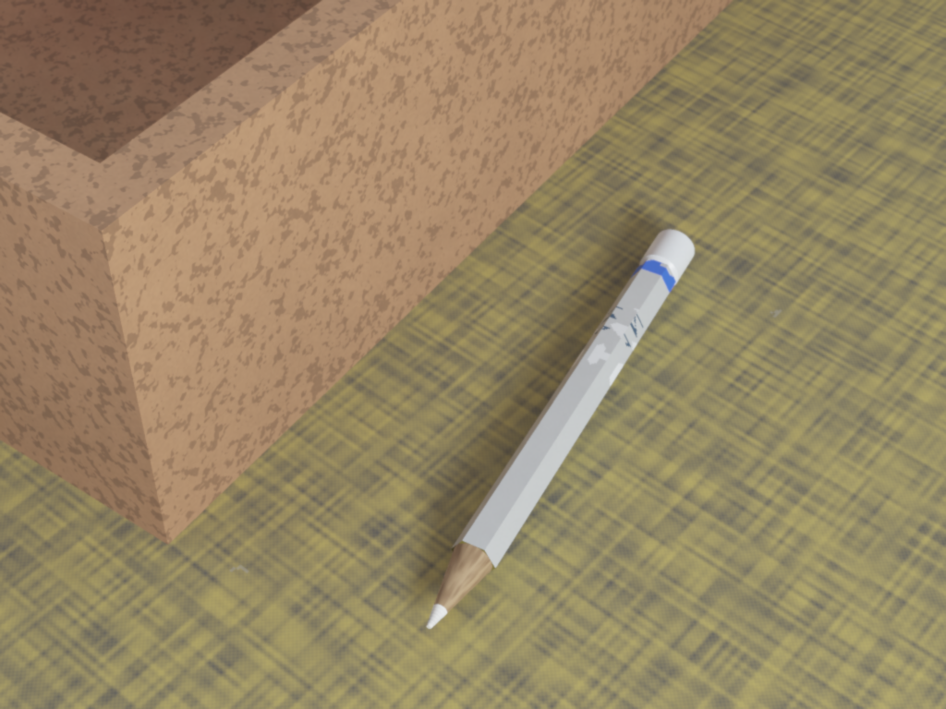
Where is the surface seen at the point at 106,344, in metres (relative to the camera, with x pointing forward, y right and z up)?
(0.248, -0.058, 0.002)

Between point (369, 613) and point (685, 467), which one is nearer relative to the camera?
point (369, 613)

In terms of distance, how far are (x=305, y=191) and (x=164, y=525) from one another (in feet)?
0.21

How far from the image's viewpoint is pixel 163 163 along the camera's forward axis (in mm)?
237

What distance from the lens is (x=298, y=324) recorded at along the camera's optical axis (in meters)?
0.29

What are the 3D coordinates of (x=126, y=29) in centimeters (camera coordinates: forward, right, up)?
(38.5, -8.5, 8.0)

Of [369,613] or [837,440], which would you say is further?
[837,440]

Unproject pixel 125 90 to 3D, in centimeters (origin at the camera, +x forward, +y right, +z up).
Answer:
(36.8, -8.1, 6.2)

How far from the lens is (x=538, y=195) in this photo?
348 millimetres

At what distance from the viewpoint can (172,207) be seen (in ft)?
0.78

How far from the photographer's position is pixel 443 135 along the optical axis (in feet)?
0.99

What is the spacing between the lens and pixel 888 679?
10.37 inches

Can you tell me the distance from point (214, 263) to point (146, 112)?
120mm

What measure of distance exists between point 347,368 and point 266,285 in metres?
0.04

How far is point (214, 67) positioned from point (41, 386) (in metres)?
0.13

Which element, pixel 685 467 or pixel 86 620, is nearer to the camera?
pixel 86 620

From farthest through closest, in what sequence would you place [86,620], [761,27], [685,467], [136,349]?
[761,27]
[685,467]
[86,620]
[136,349]

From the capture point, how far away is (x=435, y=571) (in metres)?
0.28

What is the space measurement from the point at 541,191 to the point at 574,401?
0.07m

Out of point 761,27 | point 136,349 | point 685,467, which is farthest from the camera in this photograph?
point 761,27

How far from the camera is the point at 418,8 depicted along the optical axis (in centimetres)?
27.4

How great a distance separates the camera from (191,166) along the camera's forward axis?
0.24 m

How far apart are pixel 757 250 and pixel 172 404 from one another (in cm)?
13.7
